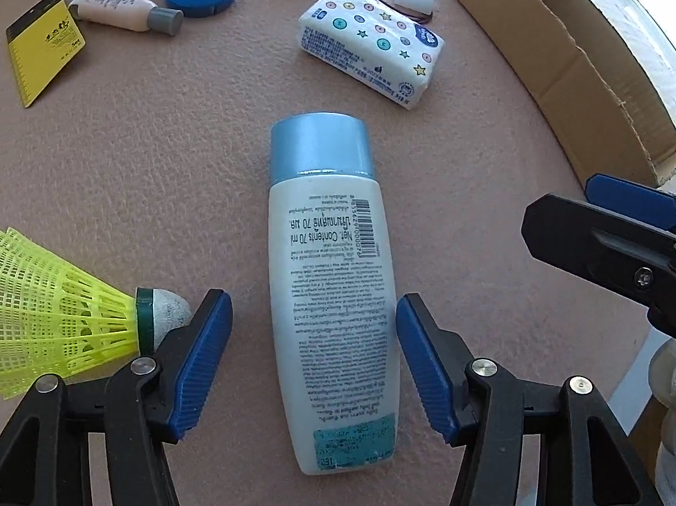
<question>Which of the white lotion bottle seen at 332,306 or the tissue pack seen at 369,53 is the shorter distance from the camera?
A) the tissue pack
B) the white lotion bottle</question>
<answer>B)</answer>
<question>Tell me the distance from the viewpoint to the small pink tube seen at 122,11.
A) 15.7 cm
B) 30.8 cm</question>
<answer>A)</answer>
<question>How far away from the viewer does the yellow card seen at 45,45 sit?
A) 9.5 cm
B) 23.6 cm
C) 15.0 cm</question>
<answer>C)</answer>
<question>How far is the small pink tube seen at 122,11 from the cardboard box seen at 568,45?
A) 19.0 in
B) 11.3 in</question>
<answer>B)</answer>
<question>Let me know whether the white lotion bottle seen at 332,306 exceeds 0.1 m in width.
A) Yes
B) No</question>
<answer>B)</answer>
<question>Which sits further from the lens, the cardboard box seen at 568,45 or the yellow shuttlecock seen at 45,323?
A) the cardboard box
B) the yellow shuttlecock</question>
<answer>A)</answer>
